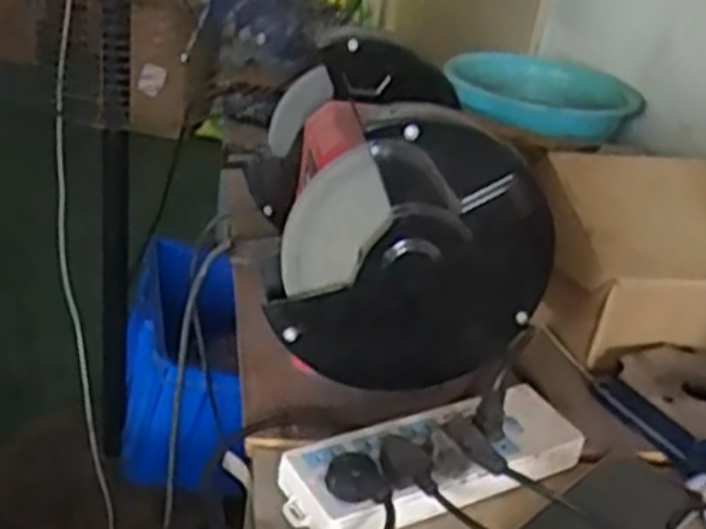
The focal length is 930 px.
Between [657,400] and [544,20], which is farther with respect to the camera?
[544,20]

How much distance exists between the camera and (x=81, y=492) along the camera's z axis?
5.332 feet

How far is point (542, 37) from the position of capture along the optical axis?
206.8 cm

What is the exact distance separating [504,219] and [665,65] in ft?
2.92

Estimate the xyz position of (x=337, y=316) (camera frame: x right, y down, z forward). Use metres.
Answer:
(-0.012, 0.041, 0.738)

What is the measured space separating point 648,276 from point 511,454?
27.8 cm

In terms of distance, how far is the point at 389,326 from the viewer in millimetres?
754

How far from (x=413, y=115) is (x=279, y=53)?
121.7 centimetres

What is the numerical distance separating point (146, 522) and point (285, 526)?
3.208 ft

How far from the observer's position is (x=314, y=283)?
0.73m

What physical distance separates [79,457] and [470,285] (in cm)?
115.8

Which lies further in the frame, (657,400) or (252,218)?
(252,218)

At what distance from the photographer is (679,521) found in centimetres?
68.2

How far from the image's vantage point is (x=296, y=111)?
96.0 centimetres

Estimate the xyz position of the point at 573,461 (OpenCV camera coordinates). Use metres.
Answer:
(0.176, 0.157, 0.743)

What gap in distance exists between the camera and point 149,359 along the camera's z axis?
155.5 cm

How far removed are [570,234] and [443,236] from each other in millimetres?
229

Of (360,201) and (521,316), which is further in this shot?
(521,316)

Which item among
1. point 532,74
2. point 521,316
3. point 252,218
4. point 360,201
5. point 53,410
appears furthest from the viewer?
point 53,410

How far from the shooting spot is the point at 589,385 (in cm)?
87.8

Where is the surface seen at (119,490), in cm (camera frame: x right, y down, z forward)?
(-39.3, 38.0, 154.9)

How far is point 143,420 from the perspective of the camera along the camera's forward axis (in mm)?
1590

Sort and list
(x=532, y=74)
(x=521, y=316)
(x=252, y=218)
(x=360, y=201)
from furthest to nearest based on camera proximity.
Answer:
1. (x=532, y=74)
2. (x=252, y=218)
3. (x=521, y=316)
4. (x=360, y=201)
